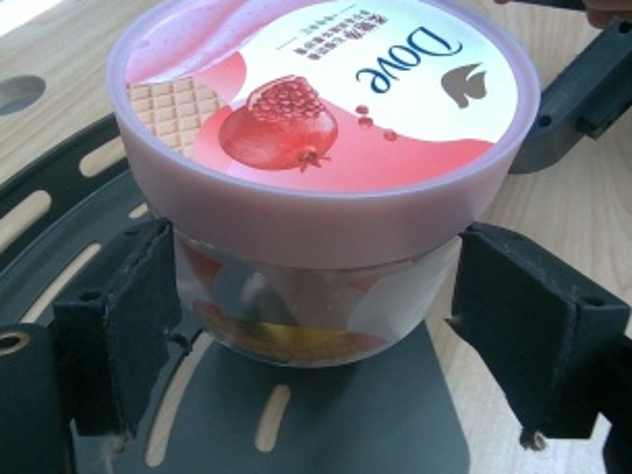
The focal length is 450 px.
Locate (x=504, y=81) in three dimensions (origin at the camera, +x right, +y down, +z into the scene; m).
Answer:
(0.036, -0.030, 0.089)

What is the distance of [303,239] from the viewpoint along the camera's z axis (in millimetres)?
74

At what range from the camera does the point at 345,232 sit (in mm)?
73

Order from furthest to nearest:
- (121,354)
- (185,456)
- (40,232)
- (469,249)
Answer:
(40,232) → (185,456) → (469,249) → (121,354)

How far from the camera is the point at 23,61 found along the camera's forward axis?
335 mm

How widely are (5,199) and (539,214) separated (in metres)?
0.26

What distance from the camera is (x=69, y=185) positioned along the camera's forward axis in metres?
0.22

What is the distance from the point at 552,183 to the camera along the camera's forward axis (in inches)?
9.55

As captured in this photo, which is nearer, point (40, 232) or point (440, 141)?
point (440, 141)

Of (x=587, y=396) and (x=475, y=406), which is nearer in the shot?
(x=587, y=396)

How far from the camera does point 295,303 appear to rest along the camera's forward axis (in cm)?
8.9

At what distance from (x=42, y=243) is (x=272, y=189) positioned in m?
0.20

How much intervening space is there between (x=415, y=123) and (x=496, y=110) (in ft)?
0.05

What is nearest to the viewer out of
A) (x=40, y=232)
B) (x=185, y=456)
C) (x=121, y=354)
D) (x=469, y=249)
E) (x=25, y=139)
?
(x=121, y=354)

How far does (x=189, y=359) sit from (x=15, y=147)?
0.20m

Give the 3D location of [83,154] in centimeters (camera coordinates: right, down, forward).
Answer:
(-11.9, -4.3, 22.1)

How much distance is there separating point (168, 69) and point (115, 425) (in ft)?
0.22

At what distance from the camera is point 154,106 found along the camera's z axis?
8.2cm

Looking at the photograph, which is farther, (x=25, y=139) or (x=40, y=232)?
(x=25, y=139)

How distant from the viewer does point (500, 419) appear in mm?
170

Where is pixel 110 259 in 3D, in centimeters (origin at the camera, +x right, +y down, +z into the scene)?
(-3.6, 0.4, 7.5)

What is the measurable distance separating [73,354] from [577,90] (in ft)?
0.41

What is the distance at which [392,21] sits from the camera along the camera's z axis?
100mm
